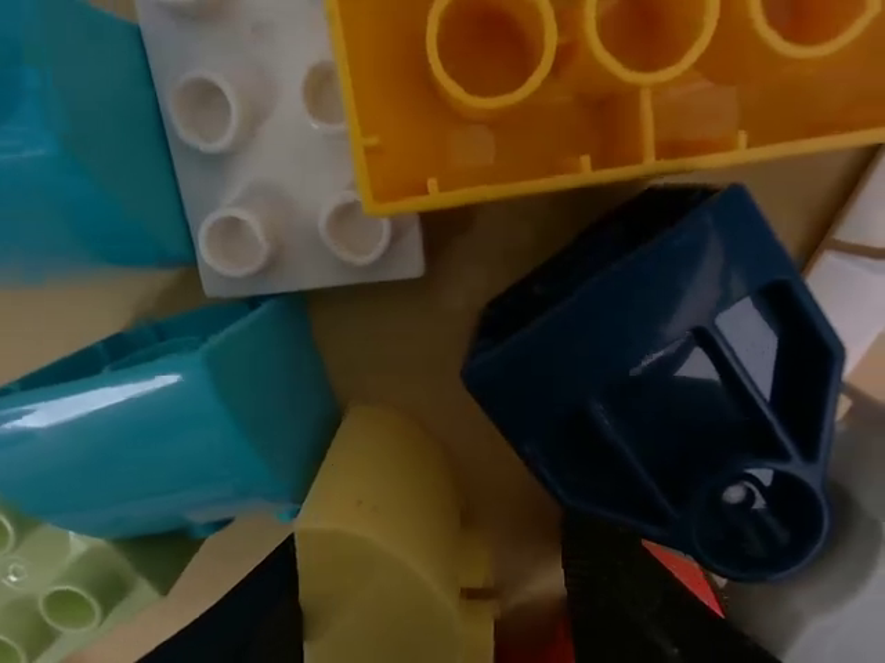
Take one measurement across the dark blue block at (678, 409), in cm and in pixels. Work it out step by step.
Actual span ≈ 3.1 cm
Edges: (558, 499), (817, 305)
Span in pixels = √((817 − 558)² + (499 − 305)²) = 324 px
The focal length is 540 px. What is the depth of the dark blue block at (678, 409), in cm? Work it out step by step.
Depth = focal length × actual span / span in pixels = 540 × 3.1 / 324 = 5.2 cm
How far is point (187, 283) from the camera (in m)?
0.09
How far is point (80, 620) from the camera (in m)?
0.08
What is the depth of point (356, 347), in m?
0.09
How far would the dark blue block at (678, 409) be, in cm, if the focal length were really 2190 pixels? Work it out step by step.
Depth = focal length × actual span / span in pixels = 2190 × 3.1 / 324 = 21.0 cm
